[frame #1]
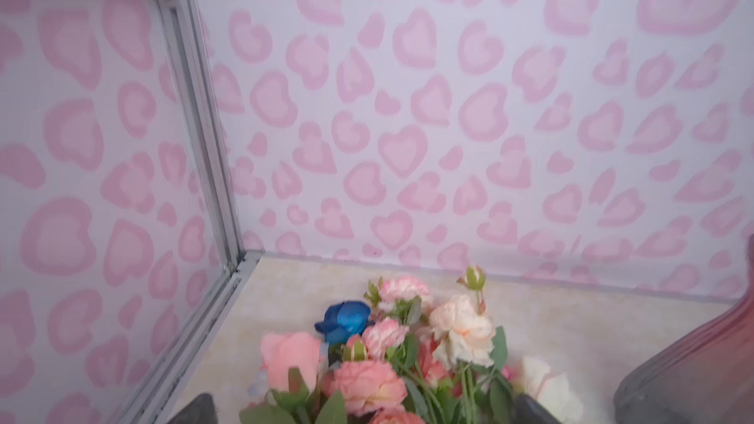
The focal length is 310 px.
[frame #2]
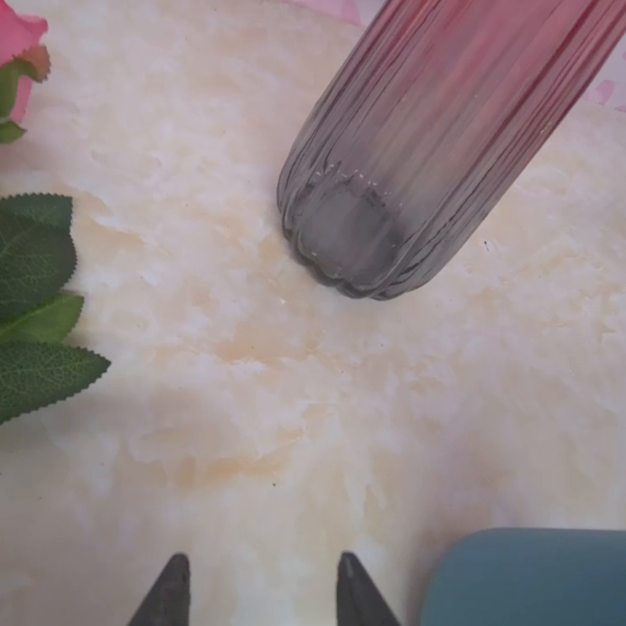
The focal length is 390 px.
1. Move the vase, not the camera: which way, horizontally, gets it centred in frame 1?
left
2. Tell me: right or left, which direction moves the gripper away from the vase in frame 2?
left
